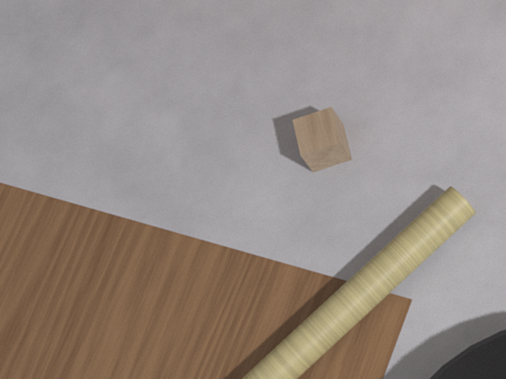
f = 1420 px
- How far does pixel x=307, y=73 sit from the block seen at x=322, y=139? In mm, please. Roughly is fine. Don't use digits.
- seventy-nine millimetres
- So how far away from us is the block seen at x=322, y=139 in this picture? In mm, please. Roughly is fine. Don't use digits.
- nine hundred ninety-one millimetres
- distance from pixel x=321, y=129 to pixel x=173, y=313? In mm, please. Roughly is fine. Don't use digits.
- one hundred sixty-seven millimetres
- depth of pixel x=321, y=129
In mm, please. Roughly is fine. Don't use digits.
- nine hundred ninety-five millimetres
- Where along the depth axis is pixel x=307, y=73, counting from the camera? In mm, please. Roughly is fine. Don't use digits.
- one thousand fifty-two millimetres
